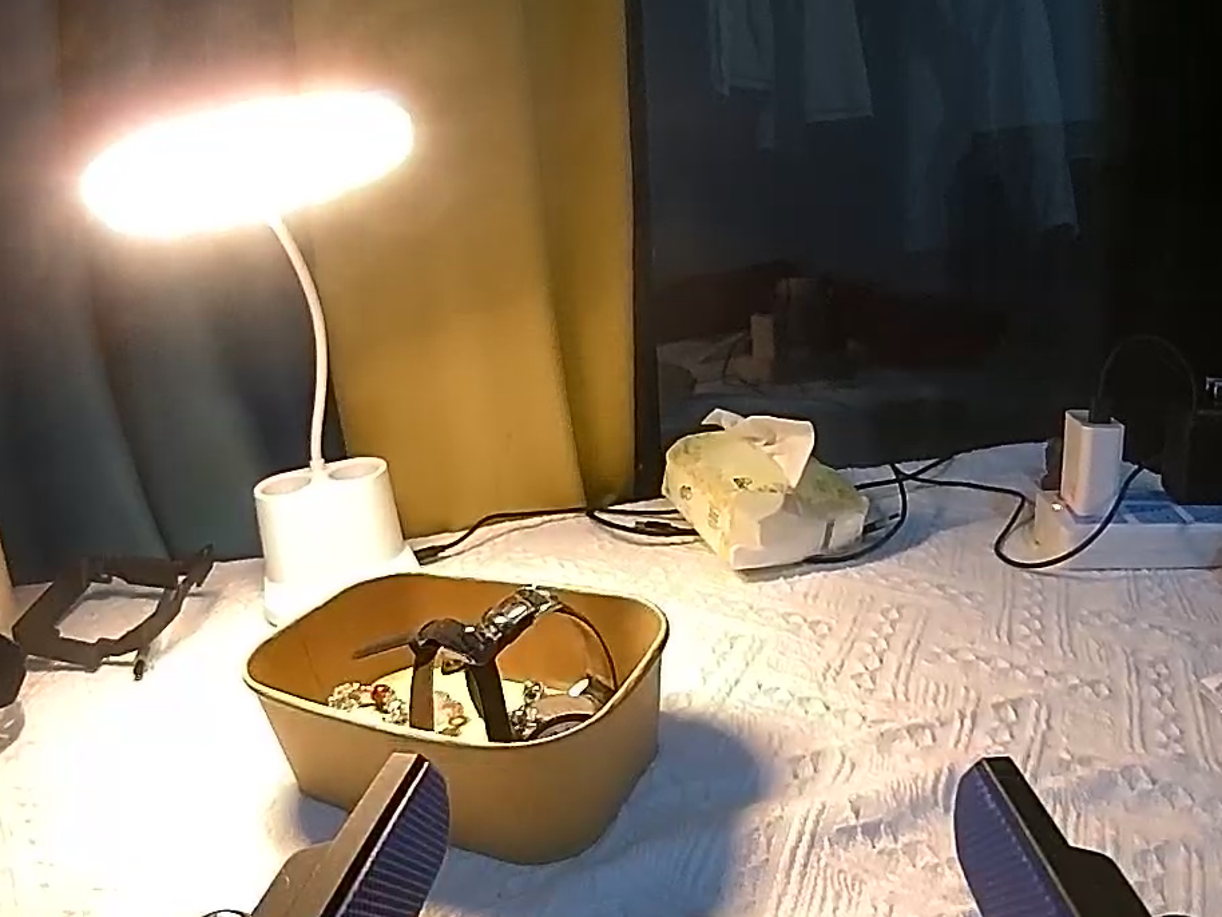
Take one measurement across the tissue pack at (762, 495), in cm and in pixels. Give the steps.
True size ≈ 8.2 cm
Endpoints: (702, 541), (814, 457)
Apparent size = √((814 − 702)² + (541 − 457)²) = 140 px
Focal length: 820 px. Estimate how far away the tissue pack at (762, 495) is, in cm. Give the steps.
Distance = focal length × true size / apparent size = 820 × 8.2 / 140 = 48.0 cm
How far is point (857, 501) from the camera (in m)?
0.489
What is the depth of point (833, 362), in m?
0.641
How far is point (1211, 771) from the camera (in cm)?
27.1
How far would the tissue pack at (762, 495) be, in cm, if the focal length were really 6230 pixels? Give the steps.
Distance = focal length × true size / apparent size = 6230 × 8.2 / 140 = 364.9 cm
